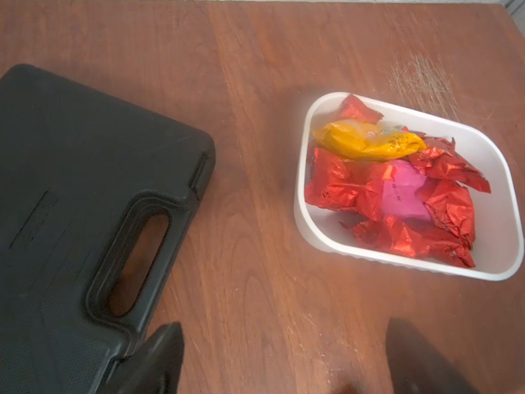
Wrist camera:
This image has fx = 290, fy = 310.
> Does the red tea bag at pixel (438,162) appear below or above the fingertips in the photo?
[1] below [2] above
[2]
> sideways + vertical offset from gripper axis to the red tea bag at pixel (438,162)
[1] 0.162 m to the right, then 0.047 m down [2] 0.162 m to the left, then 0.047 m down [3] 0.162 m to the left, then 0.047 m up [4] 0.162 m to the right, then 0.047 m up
[1]
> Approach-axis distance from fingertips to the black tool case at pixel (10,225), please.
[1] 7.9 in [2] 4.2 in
[2]
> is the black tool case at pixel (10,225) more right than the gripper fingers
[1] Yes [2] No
[2]
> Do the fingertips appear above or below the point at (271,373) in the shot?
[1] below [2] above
[2]
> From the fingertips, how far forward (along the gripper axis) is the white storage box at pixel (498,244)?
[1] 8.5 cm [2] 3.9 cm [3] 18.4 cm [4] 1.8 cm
[3]
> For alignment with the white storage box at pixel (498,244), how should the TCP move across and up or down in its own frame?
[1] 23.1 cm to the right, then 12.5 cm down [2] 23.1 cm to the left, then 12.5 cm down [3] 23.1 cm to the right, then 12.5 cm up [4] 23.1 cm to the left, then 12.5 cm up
[1]
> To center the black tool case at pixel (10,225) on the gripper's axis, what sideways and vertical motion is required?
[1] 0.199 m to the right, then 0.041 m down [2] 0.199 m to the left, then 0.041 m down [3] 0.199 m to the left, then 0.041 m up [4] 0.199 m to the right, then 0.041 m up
[2]
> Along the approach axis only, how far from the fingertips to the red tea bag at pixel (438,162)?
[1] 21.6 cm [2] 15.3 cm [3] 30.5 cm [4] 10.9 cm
[1]
